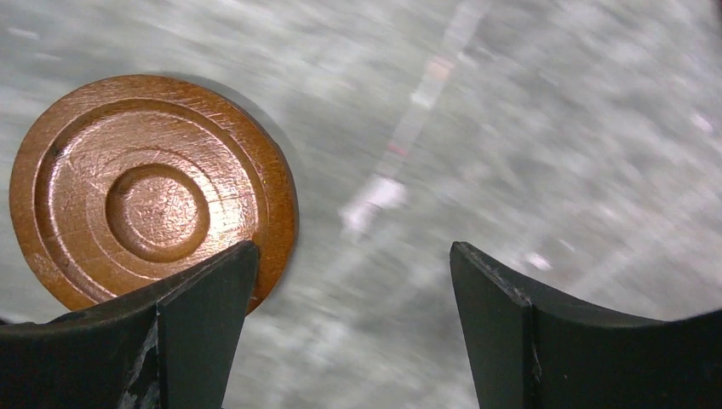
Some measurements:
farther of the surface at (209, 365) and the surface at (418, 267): The surface at (418, 267)
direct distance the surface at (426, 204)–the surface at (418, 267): 30 mm
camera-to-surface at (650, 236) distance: 174 mm
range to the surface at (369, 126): 156 mm
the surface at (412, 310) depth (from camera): 173 mm
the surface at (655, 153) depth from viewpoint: 166 mm
